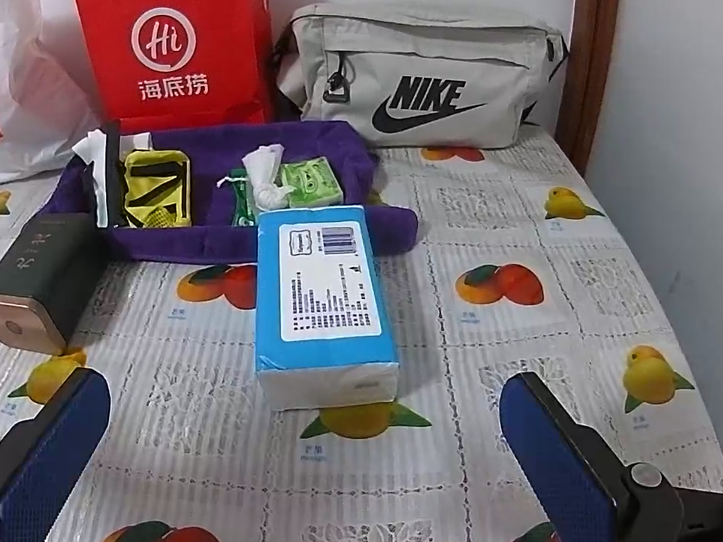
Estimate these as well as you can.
how wide the blue tissue pack is? Use cm. No need to be exact.

~9 centimetres

What's the as-the-crow-flies distance from the blue tissue pack @ (322, 294) to the purple tray @ (176, 245)? Use cm. No need to be exact.

~17 centimetres

what is distance of the purple tray to the camera
Use cm. No need to be exact.

~41 centimetres

